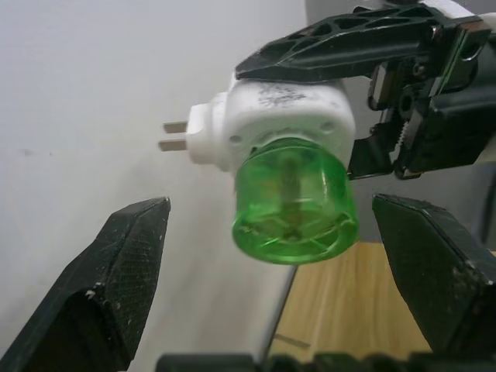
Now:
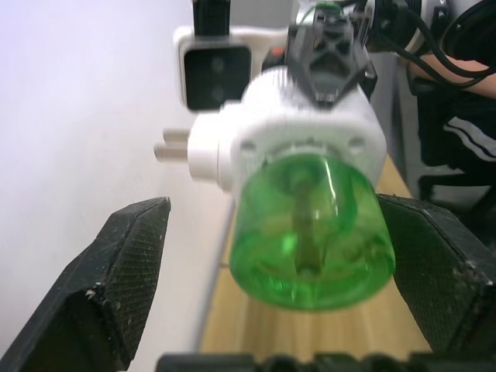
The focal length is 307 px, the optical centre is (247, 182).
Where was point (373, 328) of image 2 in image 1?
out of view
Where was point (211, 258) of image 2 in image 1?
[269, 318]
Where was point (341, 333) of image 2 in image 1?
out of view
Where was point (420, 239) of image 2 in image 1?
on the gripper
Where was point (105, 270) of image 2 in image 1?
on the gripper
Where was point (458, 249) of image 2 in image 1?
on the gripper
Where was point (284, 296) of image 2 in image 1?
moved
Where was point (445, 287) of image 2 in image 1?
on the gripper
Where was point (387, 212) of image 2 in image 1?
on the gripper
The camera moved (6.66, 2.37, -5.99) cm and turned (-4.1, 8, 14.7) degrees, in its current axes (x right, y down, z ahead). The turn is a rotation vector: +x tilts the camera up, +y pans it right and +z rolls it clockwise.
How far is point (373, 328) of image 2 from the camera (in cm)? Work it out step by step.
In image 1: out of view, so can't triangulate
Depth by eye: about 31.4 cm
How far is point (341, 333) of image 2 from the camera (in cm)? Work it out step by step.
In image 1: out of view, so can't triangulate
Depth by eye: about 32.2 cm
